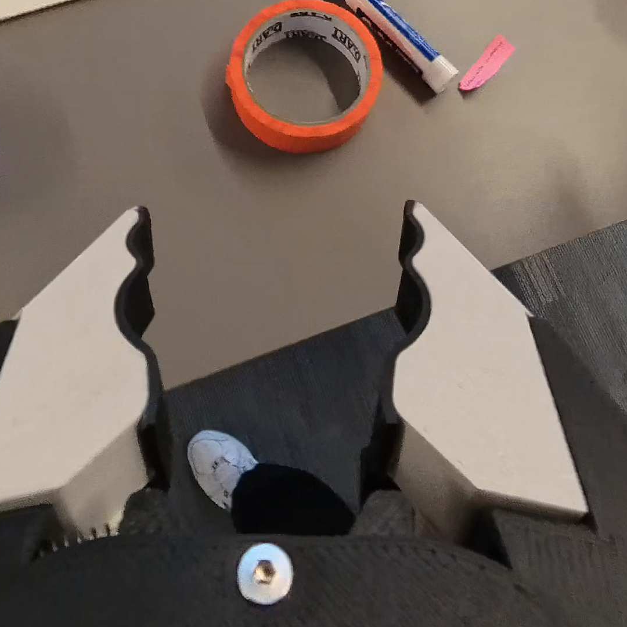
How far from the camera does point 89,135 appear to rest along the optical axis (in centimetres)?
27.8

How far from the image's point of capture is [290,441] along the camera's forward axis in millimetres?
1024

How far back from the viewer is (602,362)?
3.640 ft

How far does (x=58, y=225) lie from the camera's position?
0.894ft

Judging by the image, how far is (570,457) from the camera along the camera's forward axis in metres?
0.072

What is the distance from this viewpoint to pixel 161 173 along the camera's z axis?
28.2cm

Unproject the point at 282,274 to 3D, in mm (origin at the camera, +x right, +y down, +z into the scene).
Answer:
(-21, -26, 287)

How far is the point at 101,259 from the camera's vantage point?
0.103 meters

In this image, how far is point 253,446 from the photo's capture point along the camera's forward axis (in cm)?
101.4

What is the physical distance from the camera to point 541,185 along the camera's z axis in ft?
1.018

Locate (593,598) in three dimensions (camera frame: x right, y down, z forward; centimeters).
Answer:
(3.0, 3.0, 5.9)

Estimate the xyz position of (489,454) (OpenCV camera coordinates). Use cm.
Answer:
(2.4, 1.9, 7.1)
